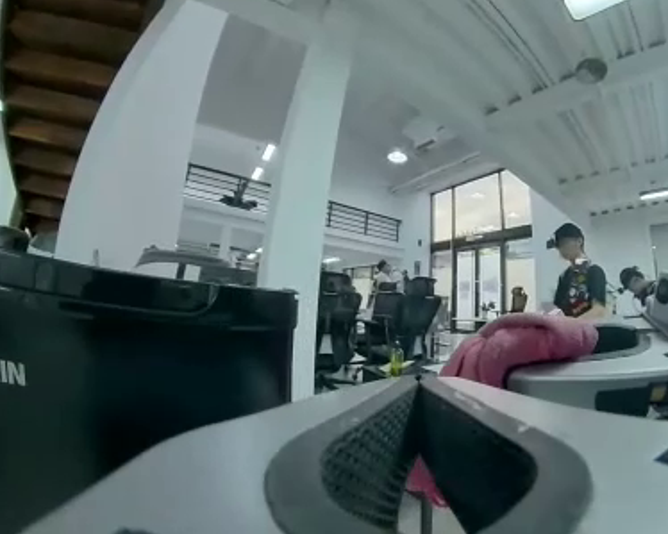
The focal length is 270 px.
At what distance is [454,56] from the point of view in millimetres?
1479

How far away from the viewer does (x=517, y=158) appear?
2.17 metres

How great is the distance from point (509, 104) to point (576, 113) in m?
0.67

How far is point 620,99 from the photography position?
1164 millimetres

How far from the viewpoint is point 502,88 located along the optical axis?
5.313 feet

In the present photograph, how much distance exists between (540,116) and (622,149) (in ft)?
4.67

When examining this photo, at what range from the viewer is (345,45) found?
128.2 centimetres

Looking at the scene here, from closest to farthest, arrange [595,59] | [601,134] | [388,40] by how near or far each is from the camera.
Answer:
[595,59]
[388,40]
[601,134]

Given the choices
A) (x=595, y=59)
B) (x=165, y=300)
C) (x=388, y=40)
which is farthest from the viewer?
(x=388, y=40)

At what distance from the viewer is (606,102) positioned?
1.27 m

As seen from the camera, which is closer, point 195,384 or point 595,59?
point 195,384

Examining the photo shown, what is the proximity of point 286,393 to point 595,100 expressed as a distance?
2.85m

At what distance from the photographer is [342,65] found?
1.27 m

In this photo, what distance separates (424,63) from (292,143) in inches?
50.71

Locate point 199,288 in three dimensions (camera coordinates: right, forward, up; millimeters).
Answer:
(-100, 203, -16)

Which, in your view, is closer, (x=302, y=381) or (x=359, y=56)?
(x=302, y=381)

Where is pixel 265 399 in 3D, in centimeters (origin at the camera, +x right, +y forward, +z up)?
(-5.9, 21.7, -10.6)

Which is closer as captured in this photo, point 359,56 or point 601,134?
point 359,56

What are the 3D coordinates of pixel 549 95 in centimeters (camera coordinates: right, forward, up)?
(158.8, 140.5, 135.3)

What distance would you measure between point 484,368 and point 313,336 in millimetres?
1058

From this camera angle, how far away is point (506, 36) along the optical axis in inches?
45.82

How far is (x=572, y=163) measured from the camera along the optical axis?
7.406 ft

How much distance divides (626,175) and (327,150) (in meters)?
3.65
